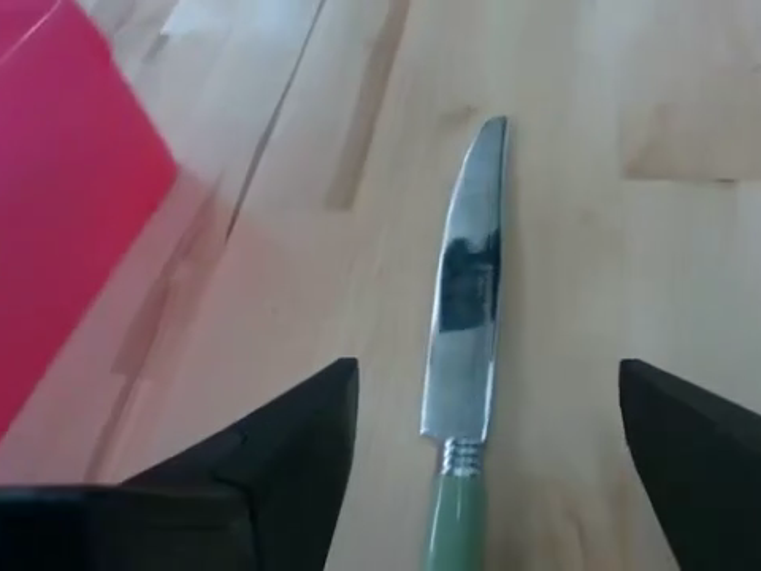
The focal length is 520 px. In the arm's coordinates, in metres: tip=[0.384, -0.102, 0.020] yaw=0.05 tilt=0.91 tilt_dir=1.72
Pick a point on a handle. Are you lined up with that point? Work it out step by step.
Handle: pixel (455, 541)
Going straight down, the gripper lands at: (497, 416)
Error right in the image ≈ -0.011 m
Error up in the image ≈ -0.028 m
Image right, in the arm's axes = (cos(yaw), sin(yaw)) = (cos(0.05), sin(0.05)) = (0.999, 0.050)
Image up, in the arm's axes = (-sin(yaw), cos(yaw)) = (-0.050, 0.999)
Move = error right * image right + error up * image up = -0.011 * (0.999, 0.050) + (-0.028) * (-0.050, 0.999) = (-0.010, -0.029) m
Target = tip + move = (0.384, -0.102) + (-0.010, -0.029) = (0.374, -0.131) m
Distance to move = sqrt((-0.010)^2 + (-0.029)^2) = 0.031 m
Lined up (within 0.02 m)? 0.031 >= 0.02, so no
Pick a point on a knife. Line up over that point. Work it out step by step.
Knife: pixel (465, 306)
Going straight down, the gripper lands at: (497, 416)
Error right in the image ≈ -0.007 m
Error up in the image ≈ 0.030 m
Image right, in the arm's axes = (cos(yaw), sin(yaw)) = (cos(0.05), sin(0.05)) = (0.999, 0.050)
Image up, in the arm's axes = (-sin(yaw), cos(yaw)) = (-0.050, 0.999)
Move = error right * image right + error up * image up = -0.007 * (0.999, 0.050) + 0.030 * (-0.050, 0.999) = (-0.008, 0.030) m
Target = tip + move = (0.384, -0.102) + (-0.008, 0.030) = (0.376, -0.072) m
Distance to move = sqrt((-0.008)^2 + 0.030^2) = 0.031 m
Lined up before moving (within 0.02 m)? 0.031 >= 0.02, so no
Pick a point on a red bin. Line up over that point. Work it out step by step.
Red bin: pixel (53, 165)
Going straight down, the gripper lands at: (497, 416)
Error right in the image ≈ -0.125 m
Error up in the image ≈ 0.069 m
Image right, in the arm's axes = (cos(yaw), sin(yaw)) = (cos(0.05), sin(0.05)) = (0.999, 0.050)
Image up, in the arm's axes = (-sin(yaw), cos(yaw)) = (-0.050, 0.999)
Move = error right * image right + error up * image up = -0.125 * (0.999, 0.050) + 0.069 * (-0.050, 0.999) = (-0.128, 0.063) m
Target = tip + move = (0.384, -0.102) + (-0.128, 0.063) = (0.256, -0.039) m
Distance to move = sqrt((-0.128)^2 + 0.063^2) = 0.143 m
Lined up before moving (within 0.02 m)? 0.143 >= 0.02, so no
